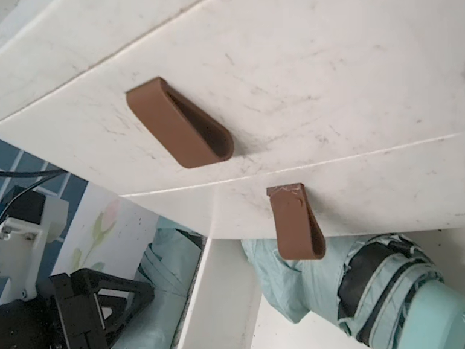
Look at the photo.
Length of the brown handle at <195, 139> (longest side)? Round it. Answer in a sentence.
I make the brown handle at <195, 139> about 4 cm.
Estimate how far from the lens the brown handle at <195, 139> is. Round it. Tell me briefly.
Approximately 14 cm.
